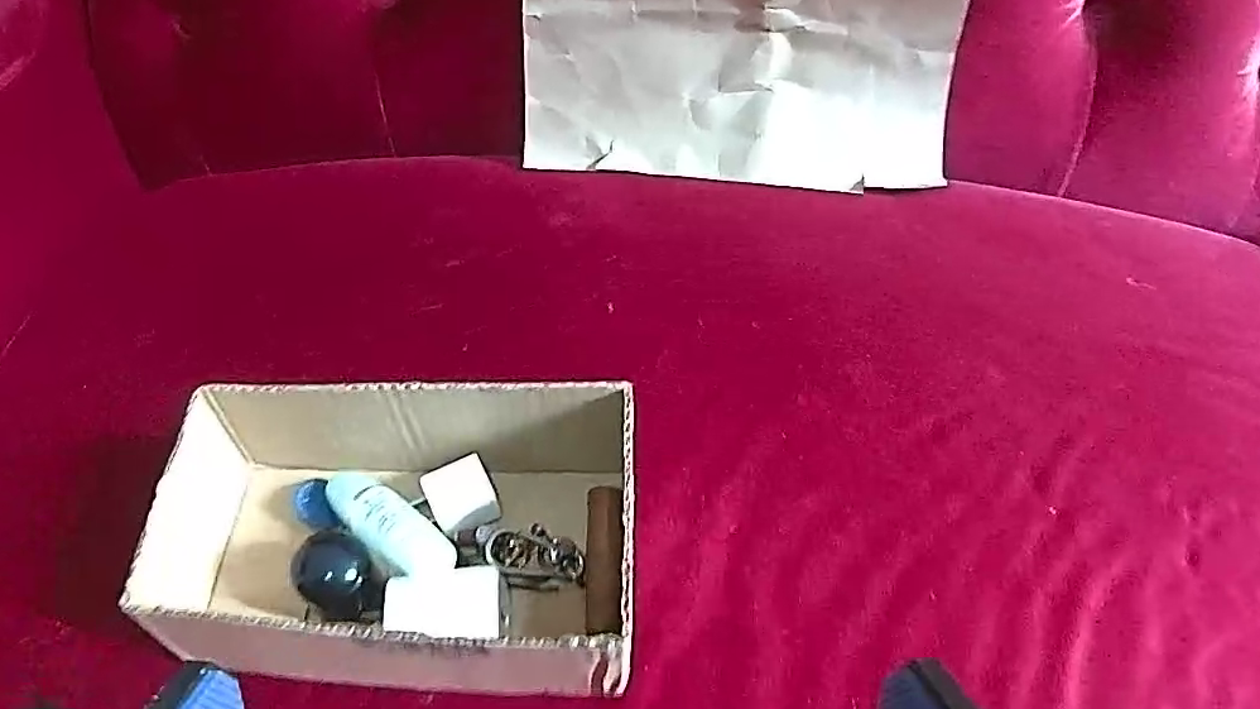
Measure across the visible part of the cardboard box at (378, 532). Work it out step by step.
Physical span ~ 13.3 cm
Edges: (374, 684), (382, 384)
Apparent span = sqrt((382 - 374)**2 + (684 - 384)**2) = 300 px
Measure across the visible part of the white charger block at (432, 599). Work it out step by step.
Physical span ~ 5.4 cm
Edges: (384, 596), (506, 604)
Apparent span = sqrt((506 - 384)**2 + (604 - 596)**2) = 122 px
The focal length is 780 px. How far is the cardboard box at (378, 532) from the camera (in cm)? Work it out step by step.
Distance from the camera = focal length * physical span / apparent span = 780 * 13.3 / 300 = 34.6 cm
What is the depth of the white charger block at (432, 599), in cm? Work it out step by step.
Distance from the camera = focal length * physical span / apparent span = 780 * 5.4 / 122 = 34.5 cm
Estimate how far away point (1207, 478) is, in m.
0.351
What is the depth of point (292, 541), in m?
0.373
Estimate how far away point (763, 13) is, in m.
0.456
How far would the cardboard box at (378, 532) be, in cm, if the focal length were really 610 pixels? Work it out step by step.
Distance from the camera = focal length * physical span / apparent span = 610 * 13.3 / 300 = 27.0 cm
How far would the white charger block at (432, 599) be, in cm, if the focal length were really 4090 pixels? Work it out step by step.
Distance from the camera = focal length * physical span / apparent span = 4090 * 5.4 / 122 = 181.0 cm
